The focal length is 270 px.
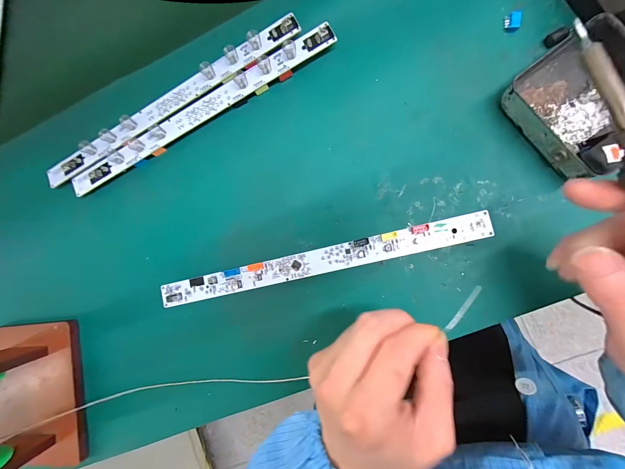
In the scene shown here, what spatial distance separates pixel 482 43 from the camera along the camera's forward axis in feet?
0.76

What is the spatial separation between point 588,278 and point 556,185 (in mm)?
103

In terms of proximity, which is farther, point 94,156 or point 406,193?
point 94,156

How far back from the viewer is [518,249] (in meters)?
0.23

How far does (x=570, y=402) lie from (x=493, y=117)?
1.165 ft

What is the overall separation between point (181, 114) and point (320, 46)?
5.59 inches

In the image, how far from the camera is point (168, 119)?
0.859ft

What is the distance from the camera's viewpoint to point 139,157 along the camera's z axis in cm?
26.8

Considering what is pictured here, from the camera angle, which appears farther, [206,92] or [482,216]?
[206,92]

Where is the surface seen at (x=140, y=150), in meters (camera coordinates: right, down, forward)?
(-0.166, -0.081, 0.266)

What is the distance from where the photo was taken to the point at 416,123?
0.779ft

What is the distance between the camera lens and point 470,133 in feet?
0.75

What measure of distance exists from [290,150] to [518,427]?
0.39 meters

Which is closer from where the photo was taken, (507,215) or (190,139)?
(507,215)

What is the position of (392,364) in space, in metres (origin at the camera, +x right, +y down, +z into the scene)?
(0.045, 0.072, 0.153)

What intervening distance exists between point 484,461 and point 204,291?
280mm

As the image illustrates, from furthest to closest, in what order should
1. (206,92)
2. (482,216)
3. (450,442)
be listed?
(206,92)
(482,216)
(450,442)

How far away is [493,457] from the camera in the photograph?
23.2cm

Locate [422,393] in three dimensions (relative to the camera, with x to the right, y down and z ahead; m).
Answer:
(0.065, 0.094, 0.163)

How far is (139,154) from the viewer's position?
0.876 ft

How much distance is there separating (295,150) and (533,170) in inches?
7.95

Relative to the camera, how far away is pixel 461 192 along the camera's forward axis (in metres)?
0.23

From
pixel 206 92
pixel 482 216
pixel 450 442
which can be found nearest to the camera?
pixel 450 442
